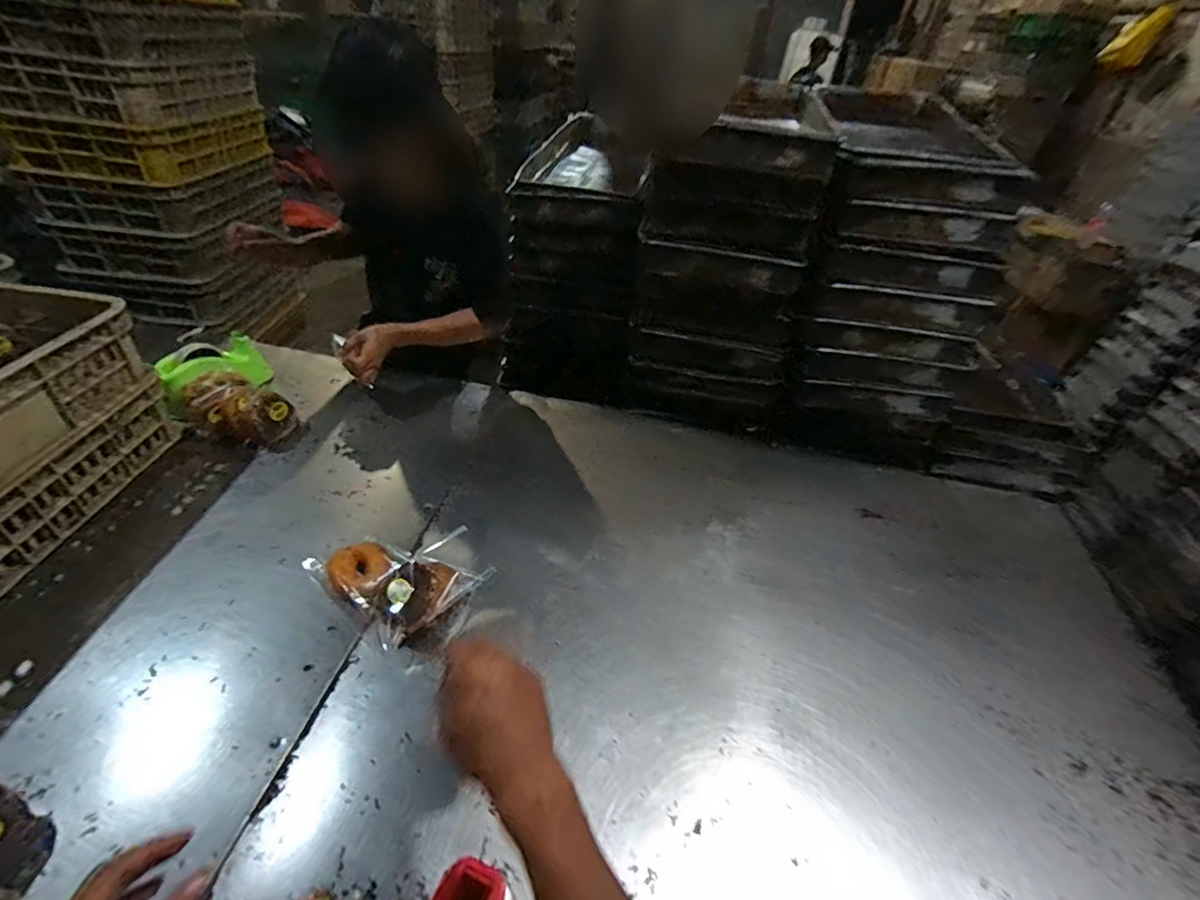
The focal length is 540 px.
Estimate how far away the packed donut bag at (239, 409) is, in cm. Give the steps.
Endpoints: (184, 386), (288, 436)
Actual size ≈ 22.4 cm
Size in the image = √((288 - 184)² + (436 - 386)²) = 115 px
Depth = focal length × actual size / size in the image = 540 × 22.4 / 115 = 105.2 cm
